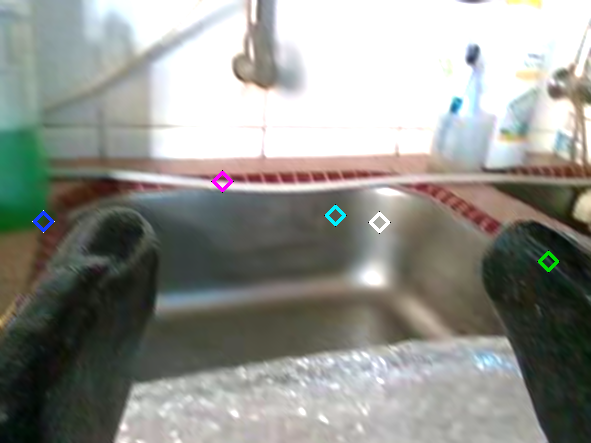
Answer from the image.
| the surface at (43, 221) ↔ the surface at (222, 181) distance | 192 mm |
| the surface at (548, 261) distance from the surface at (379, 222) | 539 mm |
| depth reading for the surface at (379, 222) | 621 mm |
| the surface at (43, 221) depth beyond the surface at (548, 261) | 344 mm |
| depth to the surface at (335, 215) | 613 mm |
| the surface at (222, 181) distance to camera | 563 mm |
